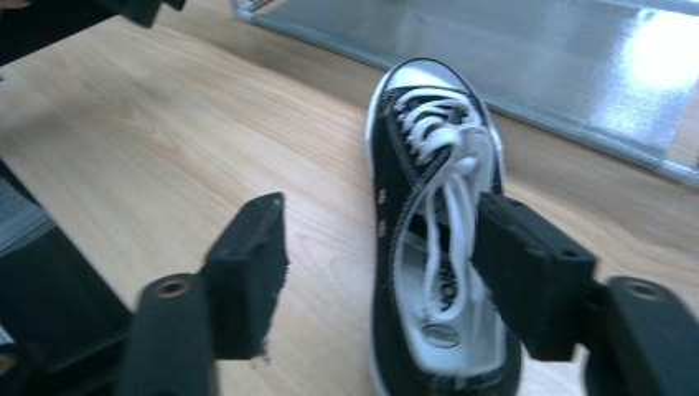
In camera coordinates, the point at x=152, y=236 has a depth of 0.250 meters.
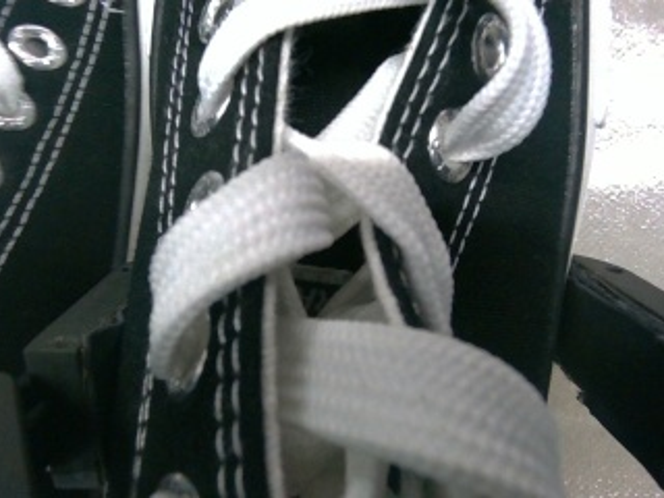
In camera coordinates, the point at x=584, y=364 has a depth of 0.083 meters.
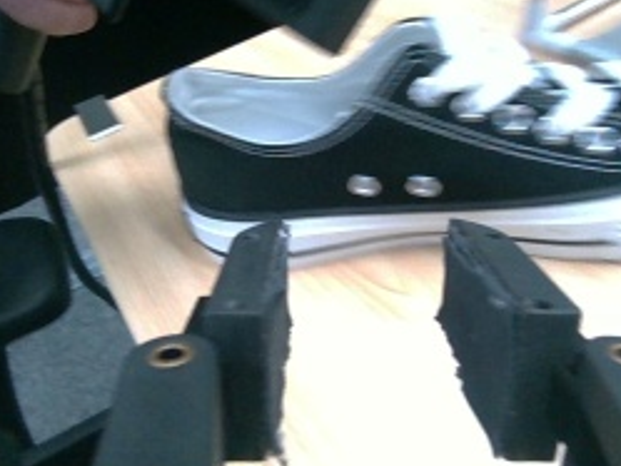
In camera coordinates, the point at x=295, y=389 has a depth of 0.196 meters.
